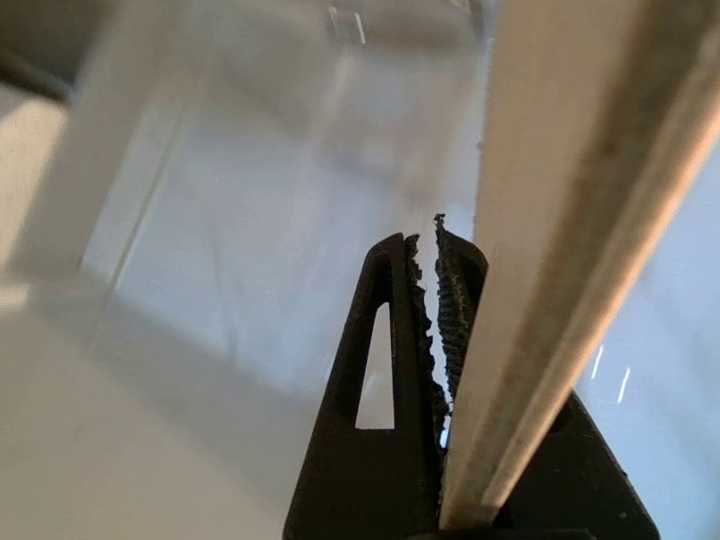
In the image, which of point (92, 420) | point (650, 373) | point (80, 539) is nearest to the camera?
point (80, 539)

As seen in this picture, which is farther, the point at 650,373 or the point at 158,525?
the point at 650,373

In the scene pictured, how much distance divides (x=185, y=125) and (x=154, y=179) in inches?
2.73

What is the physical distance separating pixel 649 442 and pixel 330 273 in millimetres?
368

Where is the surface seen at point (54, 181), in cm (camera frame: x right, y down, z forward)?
(-29.8, -8.7, 57.0)

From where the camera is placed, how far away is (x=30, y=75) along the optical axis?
540 millimetres

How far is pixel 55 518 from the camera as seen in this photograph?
0.317 m

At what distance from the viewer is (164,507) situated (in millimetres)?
366

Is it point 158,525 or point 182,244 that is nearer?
point 158,525

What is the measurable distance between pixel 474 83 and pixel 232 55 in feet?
0.872

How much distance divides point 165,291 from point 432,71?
1.244 ft

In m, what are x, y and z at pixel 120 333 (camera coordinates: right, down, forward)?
(-0.238, 0.063, 0.578)

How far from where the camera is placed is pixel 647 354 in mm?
568

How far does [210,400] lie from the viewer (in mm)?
531

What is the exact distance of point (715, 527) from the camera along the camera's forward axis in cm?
55.1

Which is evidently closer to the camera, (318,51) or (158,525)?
(158,525)

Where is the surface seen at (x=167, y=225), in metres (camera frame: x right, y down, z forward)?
(-0.215, -0.049, 0.653)

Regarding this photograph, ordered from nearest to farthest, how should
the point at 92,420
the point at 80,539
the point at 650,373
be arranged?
the point at 80,539 < the point at 92,420 < the point at 650,373

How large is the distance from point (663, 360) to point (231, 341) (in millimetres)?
452

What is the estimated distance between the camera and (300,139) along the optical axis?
2.081 feet

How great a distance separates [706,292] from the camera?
1.837 feet

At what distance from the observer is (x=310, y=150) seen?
2.077 ft

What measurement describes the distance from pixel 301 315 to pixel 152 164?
0.782 ft
